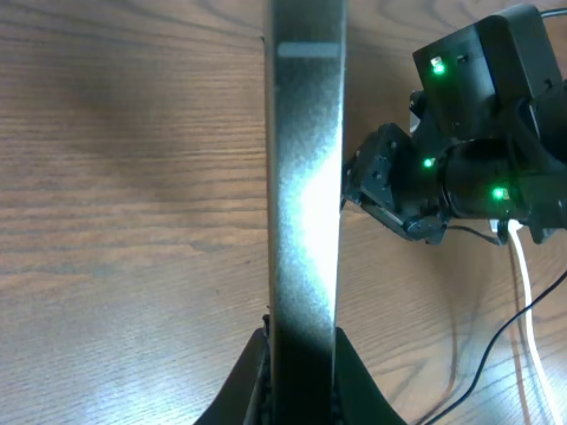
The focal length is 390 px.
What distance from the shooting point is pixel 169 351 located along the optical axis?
1.056 feet

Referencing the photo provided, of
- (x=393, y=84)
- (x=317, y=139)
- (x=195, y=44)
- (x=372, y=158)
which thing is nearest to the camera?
(x=317, y=139)

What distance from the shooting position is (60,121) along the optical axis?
1.021 ft

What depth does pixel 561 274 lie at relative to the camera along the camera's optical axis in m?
0.587

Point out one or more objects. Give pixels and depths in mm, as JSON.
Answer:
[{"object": "phone", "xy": [306, 177], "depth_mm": 56}]

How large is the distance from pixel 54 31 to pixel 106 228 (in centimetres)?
16.4

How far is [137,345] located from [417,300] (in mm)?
306

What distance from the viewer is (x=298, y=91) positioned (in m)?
0.053

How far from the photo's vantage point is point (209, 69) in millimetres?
372

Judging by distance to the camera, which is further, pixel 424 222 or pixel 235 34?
pixel 235 34

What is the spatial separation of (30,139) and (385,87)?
376 mm

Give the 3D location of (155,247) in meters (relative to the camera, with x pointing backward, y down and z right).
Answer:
(-0.328, 0.029, -0.106)

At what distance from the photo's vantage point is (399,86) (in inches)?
18.98

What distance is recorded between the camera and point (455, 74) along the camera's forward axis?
0.209 metres

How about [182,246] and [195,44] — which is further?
[195,44]

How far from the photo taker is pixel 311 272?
61mm

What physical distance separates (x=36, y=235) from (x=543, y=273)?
25.62 inches

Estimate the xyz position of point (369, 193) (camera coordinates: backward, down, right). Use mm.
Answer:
(-296, -15, 67)
